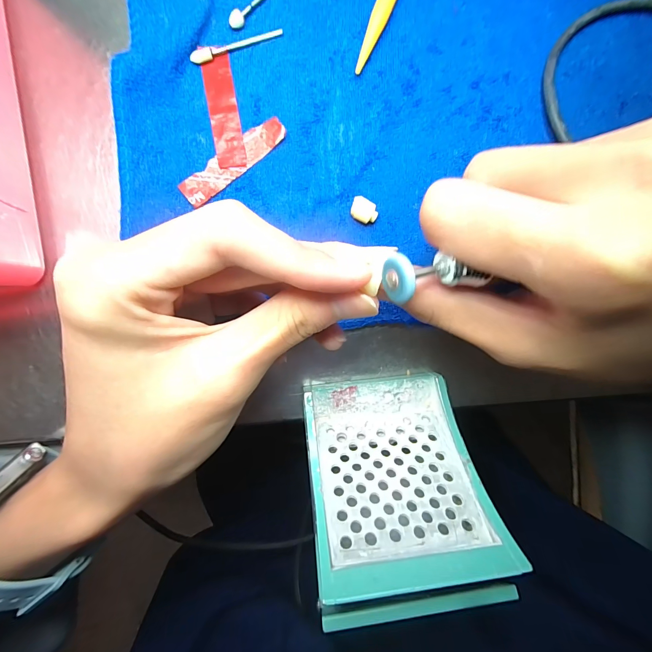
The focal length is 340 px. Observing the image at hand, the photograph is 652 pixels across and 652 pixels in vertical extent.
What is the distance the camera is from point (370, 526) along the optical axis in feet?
0.45

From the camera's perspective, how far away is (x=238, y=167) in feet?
0.55

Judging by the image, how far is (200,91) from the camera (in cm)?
16.5

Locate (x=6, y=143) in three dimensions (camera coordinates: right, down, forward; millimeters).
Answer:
(-139, -79, 146)

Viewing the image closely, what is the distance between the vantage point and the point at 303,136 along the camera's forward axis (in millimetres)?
171

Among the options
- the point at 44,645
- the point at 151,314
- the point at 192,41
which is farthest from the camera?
the point at 44,645

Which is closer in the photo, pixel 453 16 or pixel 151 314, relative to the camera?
pixel 151 314

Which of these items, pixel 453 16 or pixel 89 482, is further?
pixel 453 16

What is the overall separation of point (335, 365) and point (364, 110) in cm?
13.2

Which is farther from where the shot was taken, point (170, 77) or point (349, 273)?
point (170, 77)

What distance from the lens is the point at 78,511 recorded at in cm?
12.1

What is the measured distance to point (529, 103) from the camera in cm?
18.0

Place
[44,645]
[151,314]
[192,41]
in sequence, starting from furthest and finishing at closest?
[44,645]
[192,41]
[151,314]

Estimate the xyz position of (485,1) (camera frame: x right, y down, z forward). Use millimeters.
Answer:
(83, -170, 177)

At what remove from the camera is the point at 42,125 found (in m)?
0.16

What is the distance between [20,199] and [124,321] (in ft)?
0.35

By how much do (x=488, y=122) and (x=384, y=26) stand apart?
0.07 metres

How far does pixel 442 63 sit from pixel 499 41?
0.03m

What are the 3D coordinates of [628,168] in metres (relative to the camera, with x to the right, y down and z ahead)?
(0.072, -0.038, 0.080)

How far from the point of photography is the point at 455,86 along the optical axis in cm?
17.6

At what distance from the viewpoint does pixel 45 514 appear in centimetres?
12.3

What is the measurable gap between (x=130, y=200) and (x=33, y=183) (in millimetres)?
45

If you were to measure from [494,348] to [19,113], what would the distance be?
232 millimetres
